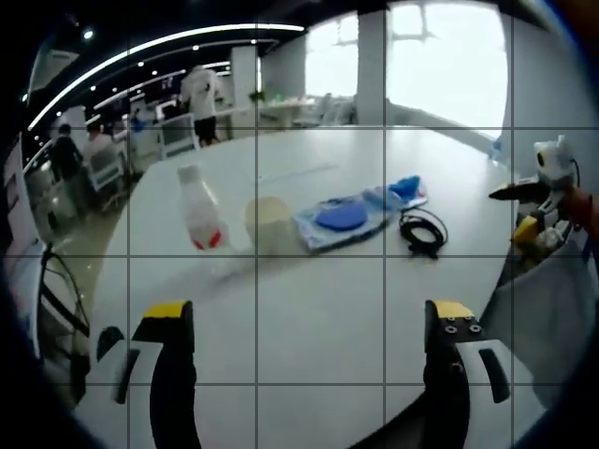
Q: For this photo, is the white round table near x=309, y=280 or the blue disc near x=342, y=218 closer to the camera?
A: The white round table.
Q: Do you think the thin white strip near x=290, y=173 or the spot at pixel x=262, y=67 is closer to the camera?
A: The thin white strip near x=290, y=173.
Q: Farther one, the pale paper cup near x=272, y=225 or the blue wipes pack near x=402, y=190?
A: The blue wipes pack.
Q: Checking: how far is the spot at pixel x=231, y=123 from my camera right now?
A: 2.67m.
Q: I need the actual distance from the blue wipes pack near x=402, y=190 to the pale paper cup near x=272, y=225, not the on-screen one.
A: 0.35m.
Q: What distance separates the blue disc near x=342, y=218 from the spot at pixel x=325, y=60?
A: 4.24m.
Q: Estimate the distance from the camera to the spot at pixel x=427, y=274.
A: 0.28m.
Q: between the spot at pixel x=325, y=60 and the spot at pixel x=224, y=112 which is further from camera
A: The spot at pixel x=325, y=60.
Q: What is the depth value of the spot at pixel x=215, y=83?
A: 1.99m.
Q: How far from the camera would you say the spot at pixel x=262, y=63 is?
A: 4.95m.
